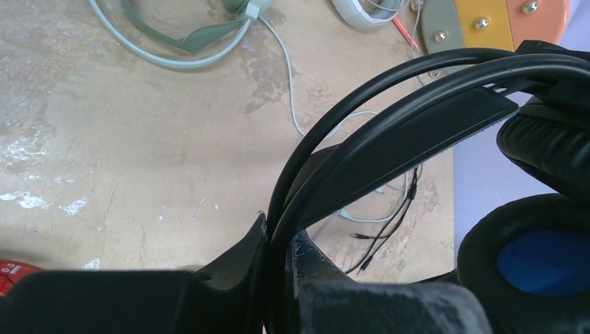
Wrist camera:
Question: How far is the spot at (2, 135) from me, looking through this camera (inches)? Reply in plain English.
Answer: Seen from the camera, the spot at (2, 135) lies at a depth of 11.3 in.

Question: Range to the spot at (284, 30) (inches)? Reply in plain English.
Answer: The estimated depth of the spot at (284, 30) from the camera is 18.5 in.

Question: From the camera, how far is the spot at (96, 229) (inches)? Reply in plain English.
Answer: The depth of the spot at (96, 229) is 13.0 in.

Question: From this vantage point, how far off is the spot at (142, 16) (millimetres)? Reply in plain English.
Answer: Measured from the camera, the spot at (142, 16) is 356 mm away.

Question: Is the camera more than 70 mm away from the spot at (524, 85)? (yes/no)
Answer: yes

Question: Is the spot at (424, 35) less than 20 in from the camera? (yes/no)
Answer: no

